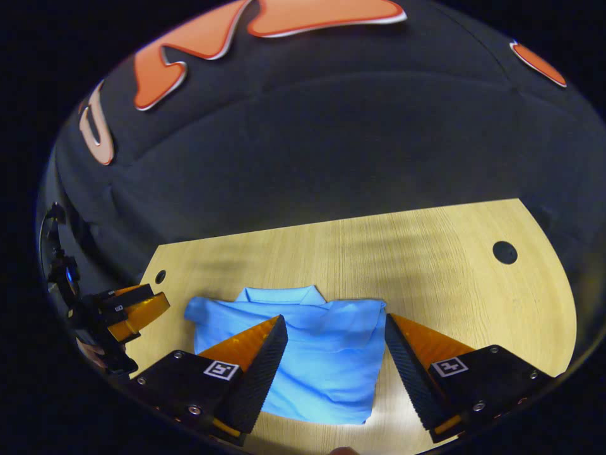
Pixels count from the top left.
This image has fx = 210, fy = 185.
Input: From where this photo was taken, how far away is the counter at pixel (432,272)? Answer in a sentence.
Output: It's 25.2 cm away.
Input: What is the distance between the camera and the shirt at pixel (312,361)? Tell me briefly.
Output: 21.0 cm or so.
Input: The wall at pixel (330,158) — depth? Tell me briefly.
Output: 25.6 cm from the camera.
